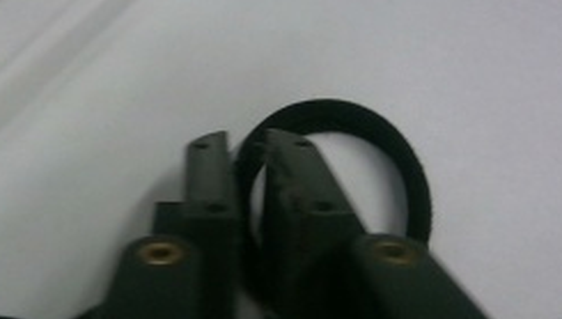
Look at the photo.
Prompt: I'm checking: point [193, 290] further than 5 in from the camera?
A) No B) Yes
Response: A)

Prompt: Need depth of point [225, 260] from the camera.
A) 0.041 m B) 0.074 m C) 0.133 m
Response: B)

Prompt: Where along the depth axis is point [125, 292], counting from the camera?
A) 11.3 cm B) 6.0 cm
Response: B)

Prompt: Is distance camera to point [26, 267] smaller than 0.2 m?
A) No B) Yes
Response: B)

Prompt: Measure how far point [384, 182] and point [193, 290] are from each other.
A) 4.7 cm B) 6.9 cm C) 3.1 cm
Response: B)

